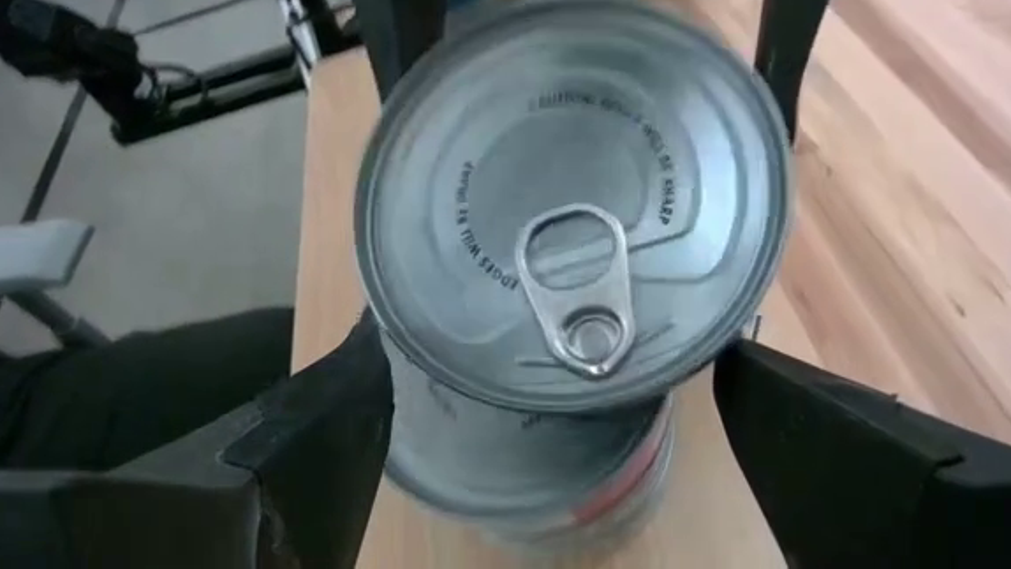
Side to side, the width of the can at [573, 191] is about 7.2 centimeters.
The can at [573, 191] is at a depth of 10.2 centimeters.
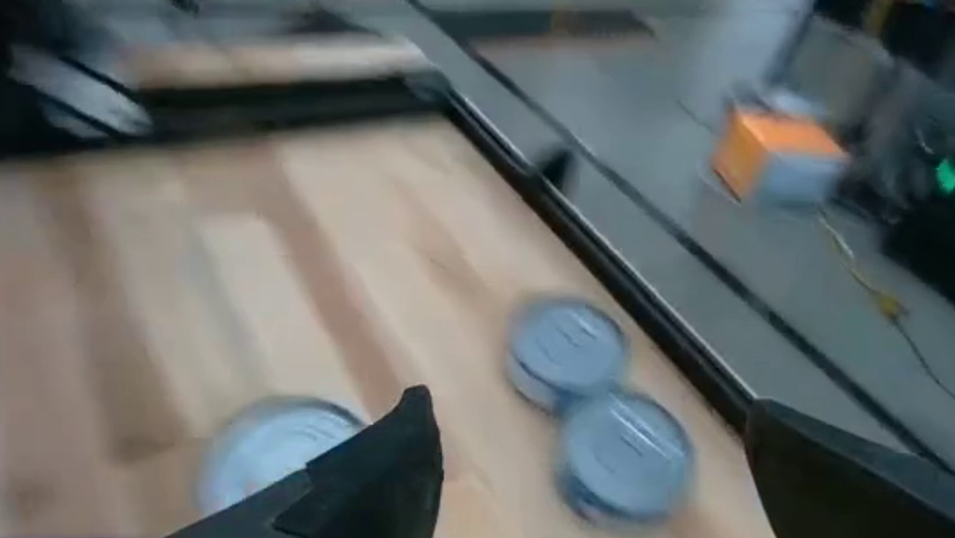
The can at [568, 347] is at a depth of 40.0 centimeters.
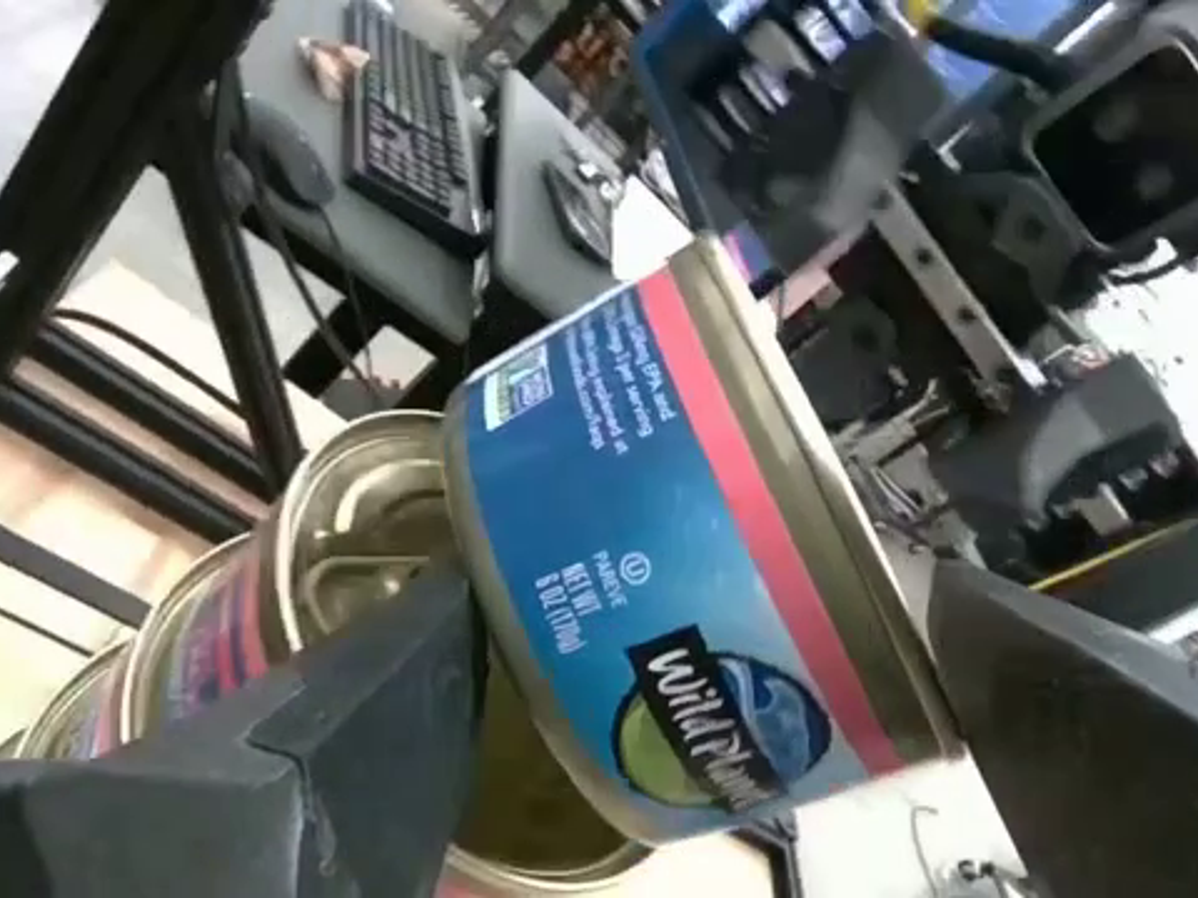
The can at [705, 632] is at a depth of 9.1 centimeters.
